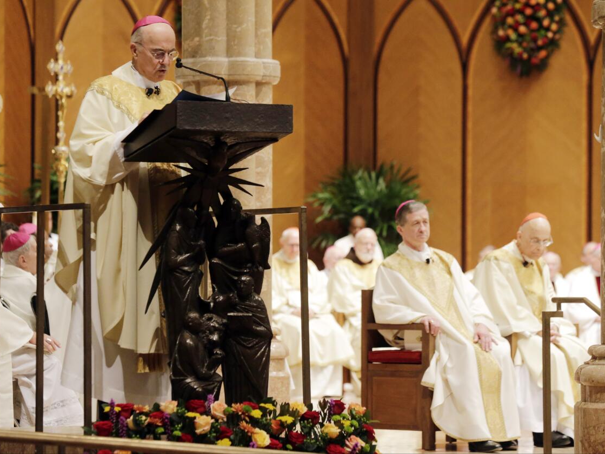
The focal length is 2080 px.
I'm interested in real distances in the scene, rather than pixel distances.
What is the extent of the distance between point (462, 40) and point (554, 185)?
2236mm

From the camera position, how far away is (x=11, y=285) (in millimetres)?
12046

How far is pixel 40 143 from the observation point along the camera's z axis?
27.3 metres

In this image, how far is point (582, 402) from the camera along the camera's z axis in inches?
441

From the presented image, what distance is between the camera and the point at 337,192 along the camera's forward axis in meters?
26.5

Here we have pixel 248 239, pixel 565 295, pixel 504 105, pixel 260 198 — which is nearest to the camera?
pixel 248 239

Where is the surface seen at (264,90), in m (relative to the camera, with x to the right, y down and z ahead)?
(-0.24, -0.86, 13.08)

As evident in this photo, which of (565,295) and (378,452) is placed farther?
(565,295)

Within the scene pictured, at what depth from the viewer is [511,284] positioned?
16284 mm

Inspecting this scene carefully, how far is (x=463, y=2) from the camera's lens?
26928mm

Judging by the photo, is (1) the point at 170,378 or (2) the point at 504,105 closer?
(1) the point at 170,378

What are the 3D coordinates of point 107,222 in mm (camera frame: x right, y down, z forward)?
(-829, -18, 8833)

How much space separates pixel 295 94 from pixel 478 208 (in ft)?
9.25

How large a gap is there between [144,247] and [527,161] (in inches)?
720

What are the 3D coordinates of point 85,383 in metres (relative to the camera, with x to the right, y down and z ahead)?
(-0.84, 0.60, 8.04)

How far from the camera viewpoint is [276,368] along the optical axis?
44.2ft

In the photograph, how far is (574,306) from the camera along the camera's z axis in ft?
68.9

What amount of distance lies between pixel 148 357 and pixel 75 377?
372mm

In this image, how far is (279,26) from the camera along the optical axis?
27.1m

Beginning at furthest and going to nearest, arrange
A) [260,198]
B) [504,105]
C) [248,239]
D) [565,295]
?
[504,105]
[565,295]
[260,198]
[248,239]

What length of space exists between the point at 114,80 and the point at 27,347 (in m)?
2.95

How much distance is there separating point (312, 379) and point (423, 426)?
6.03m

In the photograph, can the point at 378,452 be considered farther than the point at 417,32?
No
